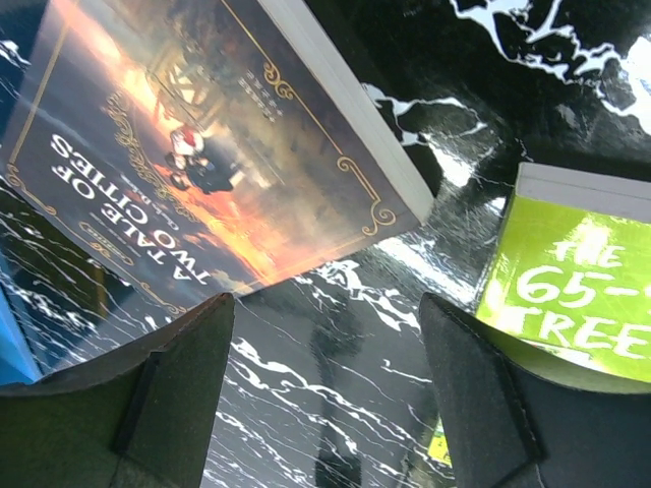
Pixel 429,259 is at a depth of 183 mm.
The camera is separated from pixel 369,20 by 131 mm.
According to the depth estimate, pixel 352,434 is 333 mm from the camera.
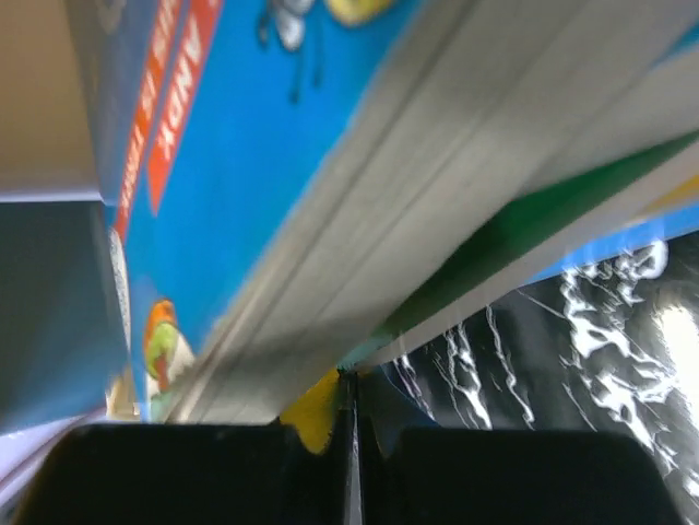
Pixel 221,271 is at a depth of 70 mm.
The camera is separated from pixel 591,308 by 228 mm.
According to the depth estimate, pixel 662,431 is 214 mm from the camera.
